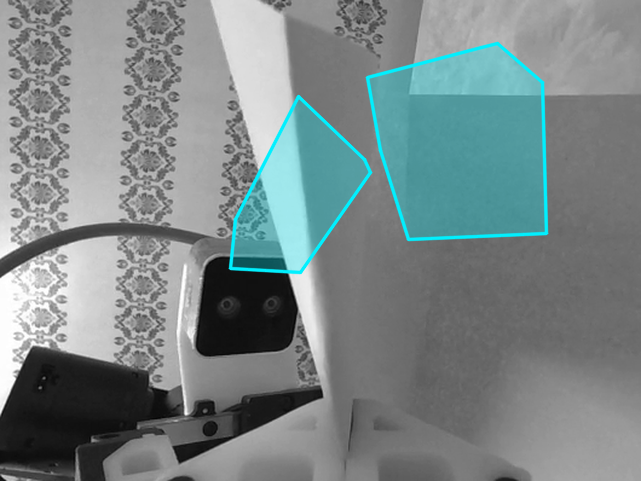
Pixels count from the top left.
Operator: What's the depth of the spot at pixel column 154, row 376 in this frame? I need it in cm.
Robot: 70.5 cm
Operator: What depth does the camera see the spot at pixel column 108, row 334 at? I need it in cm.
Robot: 68.2 cm
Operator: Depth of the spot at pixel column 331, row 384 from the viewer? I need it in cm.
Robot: 7.0 cm
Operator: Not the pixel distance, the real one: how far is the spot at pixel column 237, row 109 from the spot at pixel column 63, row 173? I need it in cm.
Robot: 24.2 cm
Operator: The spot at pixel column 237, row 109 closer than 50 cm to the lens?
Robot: No
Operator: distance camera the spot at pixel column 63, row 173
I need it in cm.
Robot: 63.6 cm
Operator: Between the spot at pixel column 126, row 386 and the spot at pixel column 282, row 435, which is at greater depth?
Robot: The spot at pixel column 126, row 386
